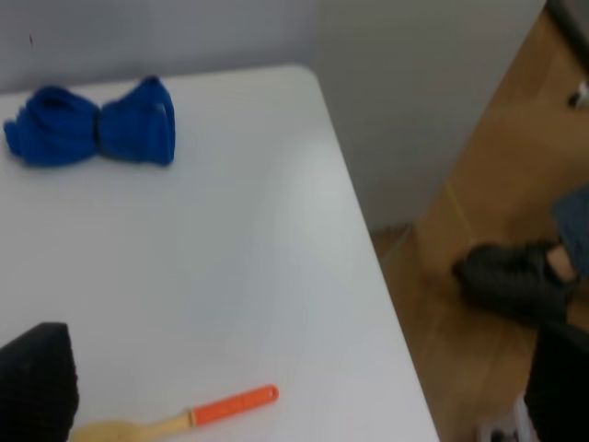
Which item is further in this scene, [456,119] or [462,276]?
[462,276]

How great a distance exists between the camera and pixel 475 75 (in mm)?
895

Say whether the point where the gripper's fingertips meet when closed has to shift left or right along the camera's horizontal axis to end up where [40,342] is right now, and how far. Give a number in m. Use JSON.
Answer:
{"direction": "left", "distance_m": 0.051}

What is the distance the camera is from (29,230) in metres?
0.552

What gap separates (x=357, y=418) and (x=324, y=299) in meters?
0.113

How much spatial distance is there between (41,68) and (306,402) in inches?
17.44

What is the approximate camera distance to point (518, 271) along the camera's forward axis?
1.285 metres

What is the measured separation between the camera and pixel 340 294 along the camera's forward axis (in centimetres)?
54.9

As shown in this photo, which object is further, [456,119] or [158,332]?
[456,119]

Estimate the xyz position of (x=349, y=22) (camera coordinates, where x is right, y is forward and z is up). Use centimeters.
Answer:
(7.2, 70.9, 25.6)

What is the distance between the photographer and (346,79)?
80.9 centimetres

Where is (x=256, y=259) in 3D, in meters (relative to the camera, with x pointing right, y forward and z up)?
(-0.037, 0.559, -0.035)

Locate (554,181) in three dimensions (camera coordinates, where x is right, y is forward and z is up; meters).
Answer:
(0.739, 1.581, 0.120)

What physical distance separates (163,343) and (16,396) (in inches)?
17.01

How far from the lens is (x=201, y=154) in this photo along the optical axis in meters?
0.611

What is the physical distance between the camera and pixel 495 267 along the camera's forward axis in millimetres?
1297

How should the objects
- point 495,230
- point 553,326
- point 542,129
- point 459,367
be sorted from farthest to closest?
point 542,129, point 495,230, point 459,367, point 553,326

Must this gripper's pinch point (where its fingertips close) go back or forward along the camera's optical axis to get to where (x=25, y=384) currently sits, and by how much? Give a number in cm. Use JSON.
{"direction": "back", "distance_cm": 2.4}

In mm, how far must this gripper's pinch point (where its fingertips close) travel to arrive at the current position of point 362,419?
403

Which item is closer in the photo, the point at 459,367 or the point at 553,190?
the point at 459,367

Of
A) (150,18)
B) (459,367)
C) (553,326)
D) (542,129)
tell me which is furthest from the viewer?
(542,129)

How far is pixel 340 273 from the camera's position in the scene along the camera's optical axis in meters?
0.559

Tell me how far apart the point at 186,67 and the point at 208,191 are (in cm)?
17.0

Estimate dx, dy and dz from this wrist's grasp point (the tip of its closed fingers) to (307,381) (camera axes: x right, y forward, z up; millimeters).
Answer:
(9, 386, -112)

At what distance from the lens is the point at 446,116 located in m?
0.980

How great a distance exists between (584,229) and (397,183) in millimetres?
407

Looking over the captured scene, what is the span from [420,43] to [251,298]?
1.521 ft
